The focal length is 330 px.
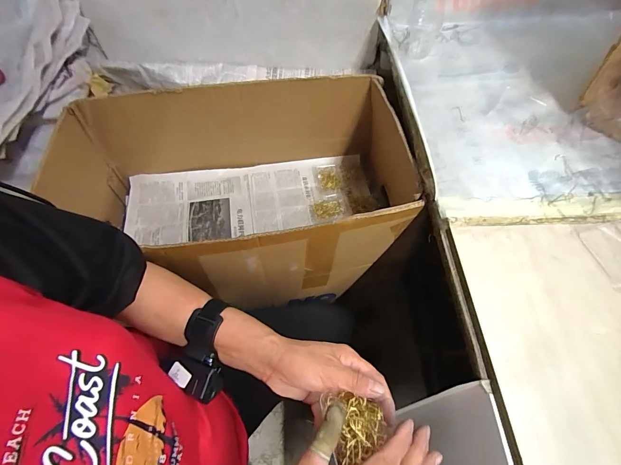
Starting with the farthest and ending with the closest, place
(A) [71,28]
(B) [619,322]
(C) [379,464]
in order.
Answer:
(A) [71,28]
(B) [619,322]
(C) [379,464]

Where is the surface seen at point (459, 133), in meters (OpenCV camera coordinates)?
(0.232, -0.154, 0.518)

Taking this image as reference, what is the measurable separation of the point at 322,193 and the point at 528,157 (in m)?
0.405

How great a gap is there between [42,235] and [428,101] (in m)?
0.562

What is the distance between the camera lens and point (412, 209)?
48.3cm

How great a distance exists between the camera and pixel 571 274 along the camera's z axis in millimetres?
399

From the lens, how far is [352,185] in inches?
31.51

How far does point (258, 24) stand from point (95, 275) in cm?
63.3

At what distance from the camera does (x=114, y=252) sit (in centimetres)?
33.4

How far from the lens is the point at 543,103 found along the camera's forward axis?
0.548m

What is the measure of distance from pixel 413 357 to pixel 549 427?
2.093 ft

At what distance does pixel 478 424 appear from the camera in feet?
1.092

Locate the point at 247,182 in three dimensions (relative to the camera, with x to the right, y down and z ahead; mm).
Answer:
(-151, -118, 794)

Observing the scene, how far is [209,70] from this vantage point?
72.1cm

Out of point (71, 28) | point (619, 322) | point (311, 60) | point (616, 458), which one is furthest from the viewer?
point (311, 60)

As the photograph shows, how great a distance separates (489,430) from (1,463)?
0.379m

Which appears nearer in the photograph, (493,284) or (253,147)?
(493,284)

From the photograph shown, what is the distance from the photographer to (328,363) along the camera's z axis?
0.331m

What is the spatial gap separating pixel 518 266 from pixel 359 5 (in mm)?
587

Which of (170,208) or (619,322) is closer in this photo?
(619,322)

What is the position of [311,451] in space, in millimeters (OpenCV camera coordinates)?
(1, 191, 289)

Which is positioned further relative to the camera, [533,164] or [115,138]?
[115,138]

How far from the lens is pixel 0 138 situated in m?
0.479
